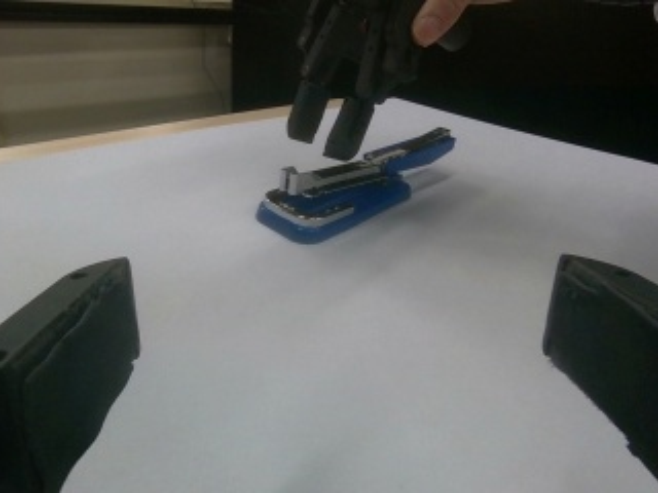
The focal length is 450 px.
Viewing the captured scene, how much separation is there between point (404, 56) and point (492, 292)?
0.501 feet

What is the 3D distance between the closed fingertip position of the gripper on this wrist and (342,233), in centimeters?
20.0

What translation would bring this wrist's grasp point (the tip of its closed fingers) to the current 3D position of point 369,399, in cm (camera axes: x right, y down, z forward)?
(1.6, 5.8, 7.8)

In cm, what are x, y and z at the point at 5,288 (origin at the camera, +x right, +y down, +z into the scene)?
(-16.8, 2.2, 21.8)

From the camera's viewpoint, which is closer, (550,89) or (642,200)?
(642,200)

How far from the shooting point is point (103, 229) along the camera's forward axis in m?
0.278

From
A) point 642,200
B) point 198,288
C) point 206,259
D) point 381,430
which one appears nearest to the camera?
point 381,430

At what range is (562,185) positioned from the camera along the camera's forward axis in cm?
45.7

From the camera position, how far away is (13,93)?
122.3 centimetres

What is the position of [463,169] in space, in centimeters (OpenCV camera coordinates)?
(13.5, -7.8, 46.1)

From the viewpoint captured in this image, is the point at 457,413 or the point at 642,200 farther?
the point at 642,200

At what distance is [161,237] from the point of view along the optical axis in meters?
0.279

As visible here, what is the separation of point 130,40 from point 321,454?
5.144ft

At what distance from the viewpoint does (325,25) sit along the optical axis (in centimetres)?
29.1

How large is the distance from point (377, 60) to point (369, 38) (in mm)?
15

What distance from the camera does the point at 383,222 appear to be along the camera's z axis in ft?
1.103

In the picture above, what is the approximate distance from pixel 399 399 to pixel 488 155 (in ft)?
1.267

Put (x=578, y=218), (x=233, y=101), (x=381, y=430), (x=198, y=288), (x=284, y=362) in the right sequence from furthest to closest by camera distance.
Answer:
(x=233, y=101) > (x=578, y=218) > (x=198, y=288) > (x=284, y=362) > (x=381, y=430)

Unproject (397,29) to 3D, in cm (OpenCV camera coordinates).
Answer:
(4.0, -12.8, 26.5)

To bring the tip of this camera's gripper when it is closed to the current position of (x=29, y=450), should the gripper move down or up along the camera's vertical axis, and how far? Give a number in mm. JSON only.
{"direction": "down", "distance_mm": 20}

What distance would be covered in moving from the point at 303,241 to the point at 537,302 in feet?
0.479

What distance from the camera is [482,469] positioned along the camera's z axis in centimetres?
17.0

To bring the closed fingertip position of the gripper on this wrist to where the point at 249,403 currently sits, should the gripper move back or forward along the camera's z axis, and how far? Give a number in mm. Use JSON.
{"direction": "forward", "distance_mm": 67}

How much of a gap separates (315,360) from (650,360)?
0.488 ft

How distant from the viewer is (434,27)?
254mm

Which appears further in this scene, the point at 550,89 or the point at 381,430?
the point at 550,89

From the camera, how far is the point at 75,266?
0.793ft
